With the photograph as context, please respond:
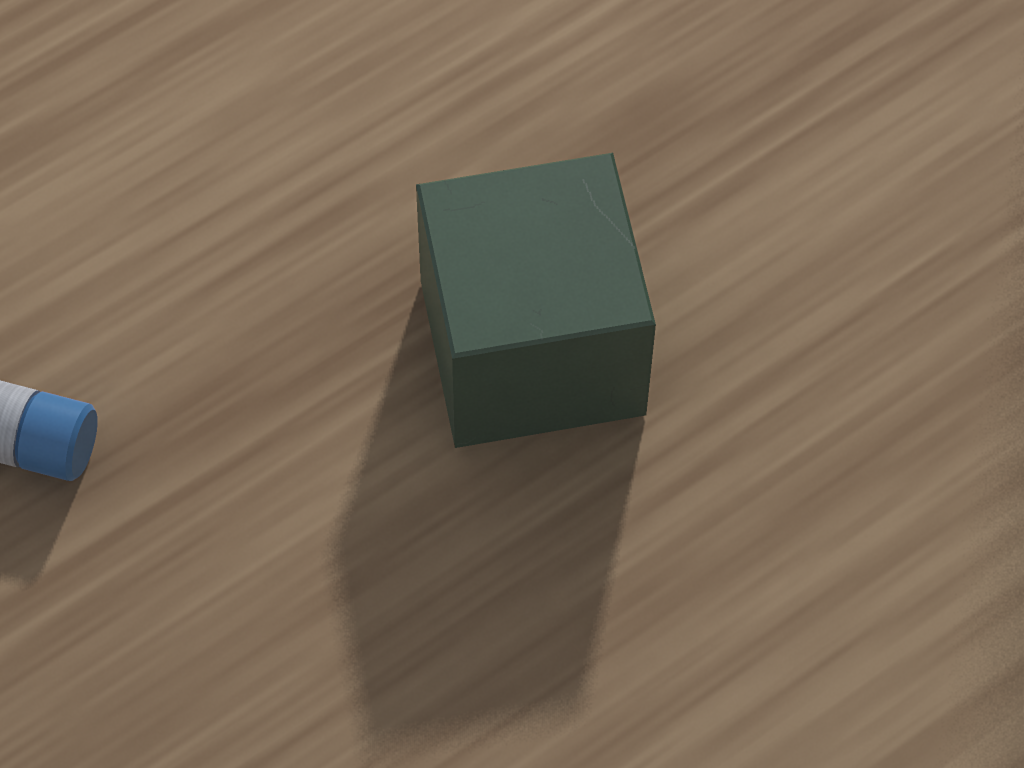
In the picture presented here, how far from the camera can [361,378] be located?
1.907ft

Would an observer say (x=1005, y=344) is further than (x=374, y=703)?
Yes

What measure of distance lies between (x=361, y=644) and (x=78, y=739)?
5.9 centimetres

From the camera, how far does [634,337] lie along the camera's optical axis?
1.788 ft

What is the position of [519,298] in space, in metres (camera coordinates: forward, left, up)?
(0.544, -0.001, 0.017)

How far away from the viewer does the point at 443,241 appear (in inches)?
21.64

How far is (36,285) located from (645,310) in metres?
0.137

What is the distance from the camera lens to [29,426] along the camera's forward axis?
1.829 ft

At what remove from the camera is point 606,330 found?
54.1 centimetres

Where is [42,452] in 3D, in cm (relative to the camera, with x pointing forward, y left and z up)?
(55.8, 9.5, -1.4)

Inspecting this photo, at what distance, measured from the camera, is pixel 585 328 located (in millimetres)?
541

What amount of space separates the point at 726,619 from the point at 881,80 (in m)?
0.136

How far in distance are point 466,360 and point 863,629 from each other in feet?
0.319

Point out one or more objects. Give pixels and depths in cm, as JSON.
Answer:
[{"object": "block", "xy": [535, 299], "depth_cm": 54.4}]

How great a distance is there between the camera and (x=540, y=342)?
1.771 feet

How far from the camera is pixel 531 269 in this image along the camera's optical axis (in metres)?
0.547
